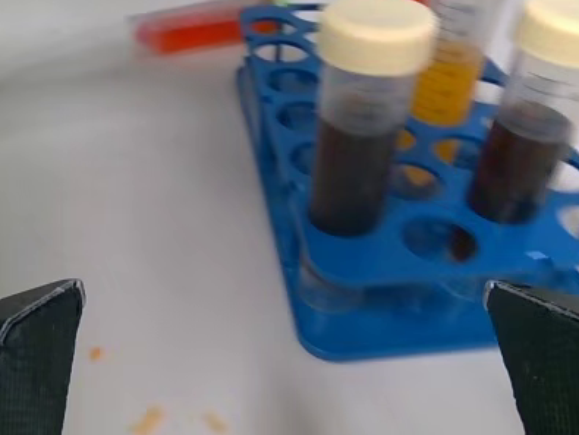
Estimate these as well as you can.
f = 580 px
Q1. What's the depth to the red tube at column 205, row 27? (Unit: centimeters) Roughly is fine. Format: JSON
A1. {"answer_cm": 42}

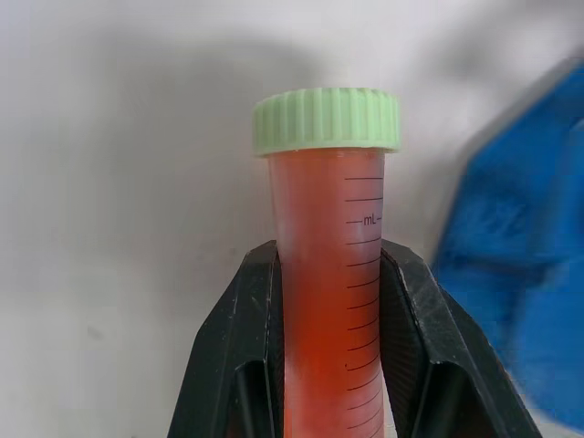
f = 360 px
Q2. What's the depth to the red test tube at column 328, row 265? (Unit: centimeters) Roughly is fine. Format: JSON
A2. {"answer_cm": 8}

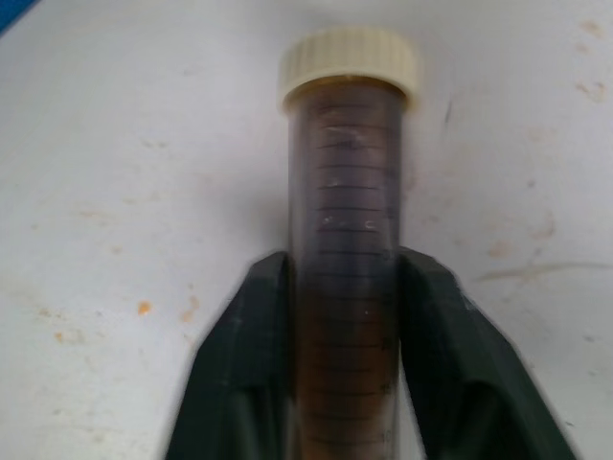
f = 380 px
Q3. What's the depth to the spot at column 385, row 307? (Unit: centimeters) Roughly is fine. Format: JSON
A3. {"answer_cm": 8}

